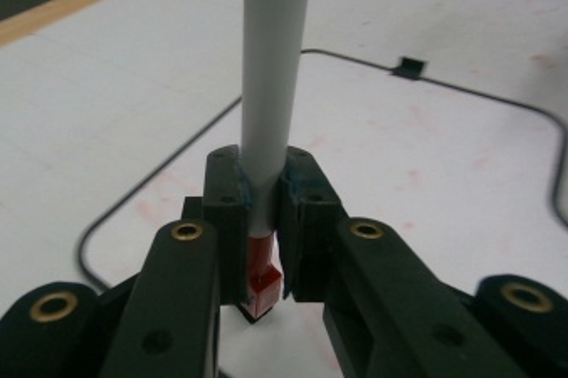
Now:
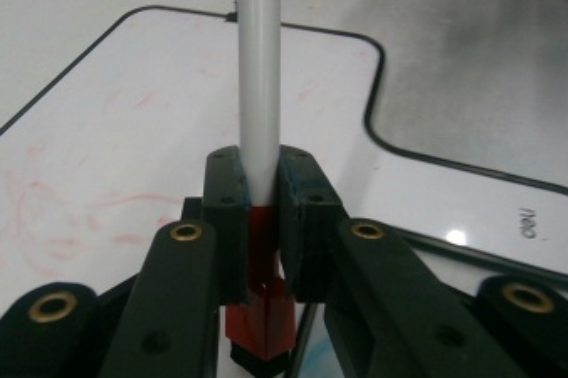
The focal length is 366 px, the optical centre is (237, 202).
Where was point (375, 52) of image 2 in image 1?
[556, 129]
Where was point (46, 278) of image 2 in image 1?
hidden
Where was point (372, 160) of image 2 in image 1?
[562, 246]
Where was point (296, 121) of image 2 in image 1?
[473, 188]
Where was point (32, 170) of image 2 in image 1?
hidden
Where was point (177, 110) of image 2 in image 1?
[348, 157]
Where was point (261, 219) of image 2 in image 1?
moved
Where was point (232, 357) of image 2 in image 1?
out of view
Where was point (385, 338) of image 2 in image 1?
on the gripper
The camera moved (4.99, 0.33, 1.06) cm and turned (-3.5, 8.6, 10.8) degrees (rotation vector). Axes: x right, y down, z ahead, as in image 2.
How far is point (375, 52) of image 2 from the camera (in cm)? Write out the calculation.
Match in image 1: (556, 129)
Lens distortion: small
Without the rotation = (556, 129) rotated by (3.5, -8.6, -10.8) degrees = (456, 66)
Shift in x = 456 - 375 = 81 px
Pixels from centre = 456 - 237 = 219 px
Depth = (focal length * move right - pixels from centre * move ahead) / shift = (366 * 4.99 - 219 * 1.06) / 81 = (1826.34 - 232.14) / 81 = 1594.2 / 81 = 19.7 cm
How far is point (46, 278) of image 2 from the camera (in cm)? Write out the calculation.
Match in image 1: hidden, so can't triangulate
Depth ≈ 12.5 cm
